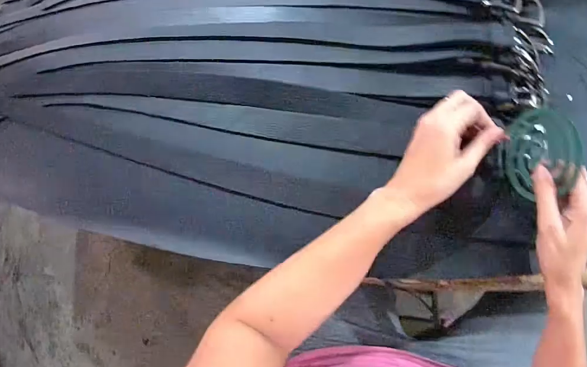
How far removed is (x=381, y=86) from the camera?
365mm

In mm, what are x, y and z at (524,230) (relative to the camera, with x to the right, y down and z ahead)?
(234, 53, 320)

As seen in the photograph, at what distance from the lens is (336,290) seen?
339 mm

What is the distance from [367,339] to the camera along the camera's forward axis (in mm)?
423

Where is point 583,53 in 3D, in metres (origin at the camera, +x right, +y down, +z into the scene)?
(0.373, -0.167, 0.340)

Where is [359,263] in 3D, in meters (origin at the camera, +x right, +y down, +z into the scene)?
(0.060, 0.076, 0.336)

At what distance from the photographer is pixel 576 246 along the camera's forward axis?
0.244 meters

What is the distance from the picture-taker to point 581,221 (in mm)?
240

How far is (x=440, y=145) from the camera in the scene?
29.7 cm

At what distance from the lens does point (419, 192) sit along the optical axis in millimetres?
306

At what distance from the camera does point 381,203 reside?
320 mm

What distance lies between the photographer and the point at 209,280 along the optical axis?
108.8cm
